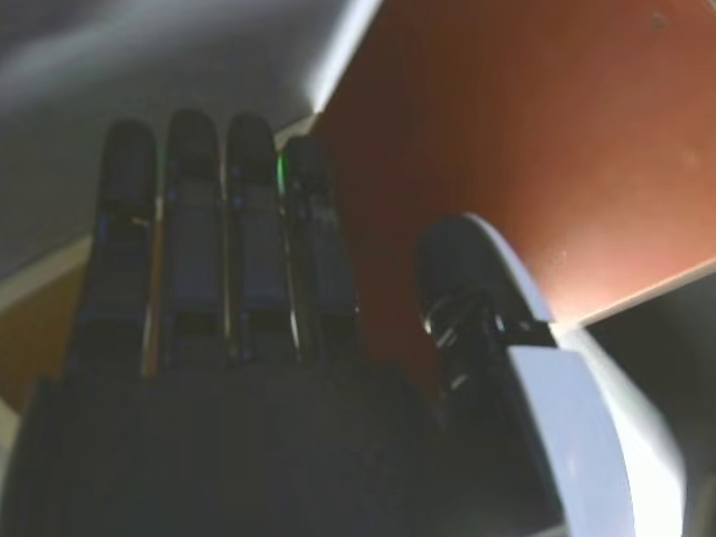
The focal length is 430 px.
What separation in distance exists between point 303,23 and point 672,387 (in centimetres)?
85.7

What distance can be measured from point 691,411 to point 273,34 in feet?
2.958

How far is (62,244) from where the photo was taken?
0.243 m

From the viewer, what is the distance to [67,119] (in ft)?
0.582

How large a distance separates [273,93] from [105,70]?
13.3 centimetres

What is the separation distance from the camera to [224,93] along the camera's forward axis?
9.88 inches

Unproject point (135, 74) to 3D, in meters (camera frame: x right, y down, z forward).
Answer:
(-0.096, -0.084, 0.187)

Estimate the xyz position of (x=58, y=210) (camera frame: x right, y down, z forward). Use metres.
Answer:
(-0.155, -0.030, 0.218)

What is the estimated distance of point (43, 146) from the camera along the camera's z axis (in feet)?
0.583

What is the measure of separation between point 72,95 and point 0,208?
63 mm

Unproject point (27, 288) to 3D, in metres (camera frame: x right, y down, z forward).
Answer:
(-0.176, 0.010, 0.219)

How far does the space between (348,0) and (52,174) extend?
0.186 meters

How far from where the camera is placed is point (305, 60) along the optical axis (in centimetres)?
28.4

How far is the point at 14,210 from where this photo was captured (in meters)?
0.191

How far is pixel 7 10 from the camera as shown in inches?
4.89

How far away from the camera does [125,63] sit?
178mm

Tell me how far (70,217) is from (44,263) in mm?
30

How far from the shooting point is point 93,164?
213 millimetres
